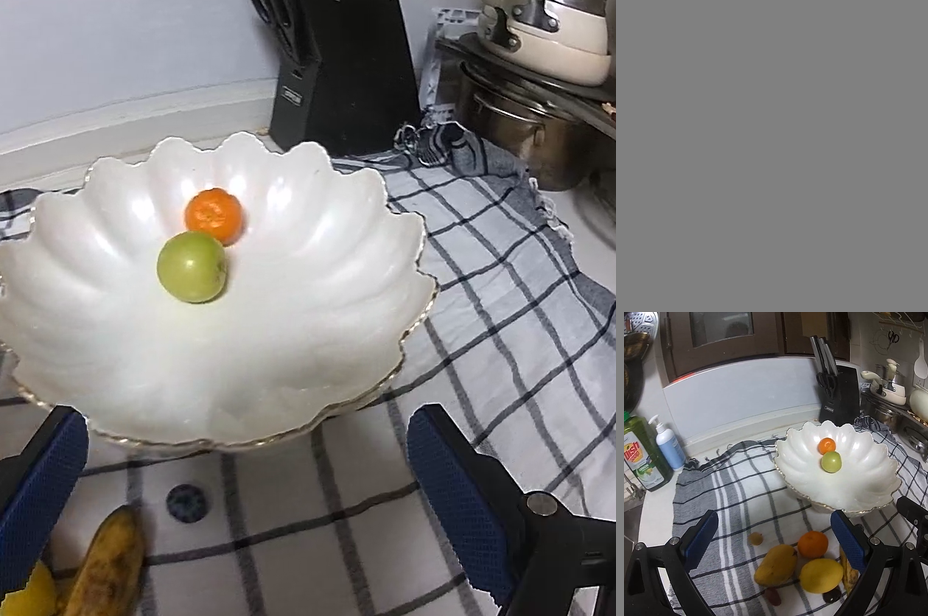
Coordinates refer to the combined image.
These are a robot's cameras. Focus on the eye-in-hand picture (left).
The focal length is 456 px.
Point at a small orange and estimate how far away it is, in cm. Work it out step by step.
Location: (213, 217)
Edge pixels: (189, 202), (244, 226)
Apparent size = sqrt((244 - 189)^2 + (226 - 202)^2) = 60 px
Real size: about 4.8 cm
Distance = focal length * real size / apparent size = 456 * 4.8 / 60 = 36.5 cm
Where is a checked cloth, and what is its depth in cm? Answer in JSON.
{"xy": [498, 338], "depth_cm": 29.8}
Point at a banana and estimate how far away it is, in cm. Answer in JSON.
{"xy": [101, 580], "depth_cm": 17.1}
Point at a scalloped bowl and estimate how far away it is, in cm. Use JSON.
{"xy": [64, 285], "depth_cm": 31.8}
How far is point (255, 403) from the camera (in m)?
0.260
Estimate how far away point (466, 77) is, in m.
0.458
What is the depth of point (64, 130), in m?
0.471
